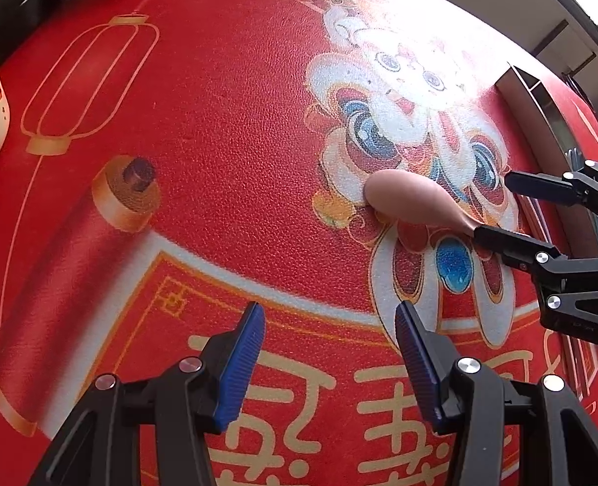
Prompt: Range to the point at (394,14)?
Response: 28.4 cm

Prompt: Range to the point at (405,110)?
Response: 21.9 cm

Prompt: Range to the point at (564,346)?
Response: 18.8 cm

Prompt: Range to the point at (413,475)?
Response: 13.1 cm

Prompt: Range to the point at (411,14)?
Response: 30.0 cm

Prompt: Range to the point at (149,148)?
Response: 15.5 cm

